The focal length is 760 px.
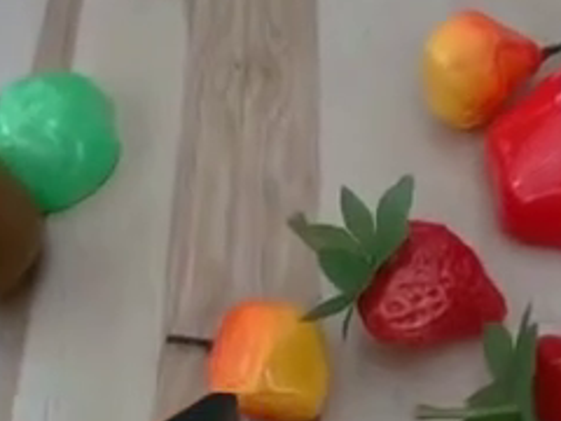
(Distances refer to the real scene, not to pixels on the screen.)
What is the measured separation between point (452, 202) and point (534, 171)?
28 millimetres

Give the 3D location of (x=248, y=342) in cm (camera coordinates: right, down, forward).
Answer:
(-0.7, 3.1, 17.4)

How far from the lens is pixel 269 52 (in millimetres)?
257

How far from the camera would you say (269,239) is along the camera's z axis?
22.0 cm

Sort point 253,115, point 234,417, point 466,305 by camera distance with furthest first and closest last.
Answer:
point 253,115, point 466,305, point 234,417

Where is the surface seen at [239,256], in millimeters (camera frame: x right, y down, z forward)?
(-11, 14, 220)

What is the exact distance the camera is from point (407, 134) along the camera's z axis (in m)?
0.225

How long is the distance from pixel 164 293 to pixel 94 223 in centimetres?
3.8

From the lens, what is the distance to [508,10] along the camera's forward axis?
237 mm

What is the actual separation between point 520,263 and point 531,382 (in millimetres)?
50

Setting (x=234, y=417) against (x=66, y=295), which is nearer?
(x=234, y=417)

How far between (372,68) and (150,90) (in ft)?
0.249

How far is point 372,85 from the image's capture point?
238 millimetres

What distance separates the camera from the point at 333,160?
0.227 metres

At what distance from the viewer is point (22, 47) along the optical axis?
29.4cm

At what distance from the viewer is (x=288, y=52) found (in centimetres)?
25.5

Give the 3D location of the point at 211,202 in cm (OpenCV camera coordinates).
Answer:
(-2.0, -0.2, 23.3)

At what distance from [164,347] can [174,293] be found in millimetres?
16

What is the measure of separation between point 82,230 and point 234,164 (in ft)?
0.170

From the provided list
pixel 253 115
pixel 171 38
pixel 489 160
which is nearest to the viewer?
pixel 489 160

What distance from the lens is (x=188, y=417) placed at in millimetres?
94

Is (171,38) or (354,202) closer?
(354,202)

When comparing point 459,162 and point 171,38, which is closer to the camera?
point 459,162
